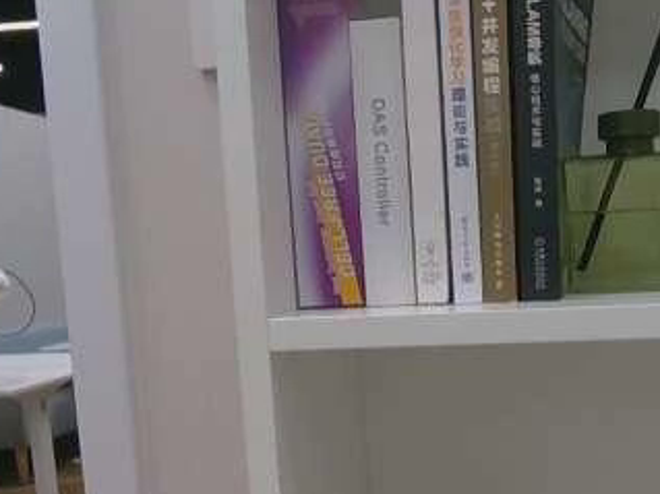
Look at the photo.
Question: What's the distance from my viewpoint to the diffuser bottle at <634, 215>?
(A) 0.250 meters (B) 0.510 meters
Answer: (B) 0.510 meters

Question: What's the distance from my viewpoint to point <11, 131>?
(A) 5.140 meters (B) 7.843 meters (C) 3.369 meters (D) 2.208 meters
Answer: (A) 5.140 meters

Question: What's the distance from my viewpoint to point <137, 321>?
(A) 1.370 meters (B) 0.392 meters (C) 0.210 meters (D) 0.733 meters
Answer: (D) 0.733 meters

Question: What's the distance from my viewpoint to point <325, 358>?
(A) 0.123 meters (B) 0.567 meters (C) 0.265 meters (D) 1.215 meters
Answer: (B) 0.567 meters

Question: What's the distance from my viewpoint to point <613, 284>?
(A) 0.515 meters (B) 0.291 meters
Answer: (A) 0.515 meters

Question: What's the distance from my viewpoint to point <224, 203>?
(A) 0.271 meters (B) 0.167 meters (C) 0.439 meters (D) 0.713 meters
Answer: (D) 0.713 meters

